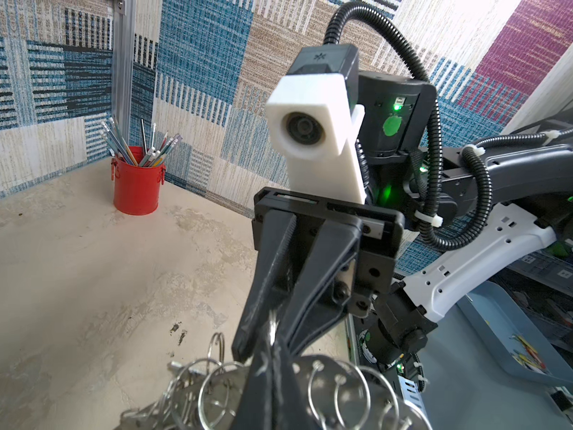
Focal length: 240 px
which is deeper the spot at (287,229) or the spot at (253,28) I'd go with the spot at (253,28).
Next: depth of the spot at (215,208) minus depth of the spot at (317,230). Close to 500 millimeters.
whats closer to the camera the spot at (470,408) or the spot at (309,272) The spot at (309,272) is closest.
What is the depth value of the spot at (450,378)? Roughly 528 millimeters.
What's the spatial distance between the spot at (317,230) and the spot at (470,408)? ~572 millimeters
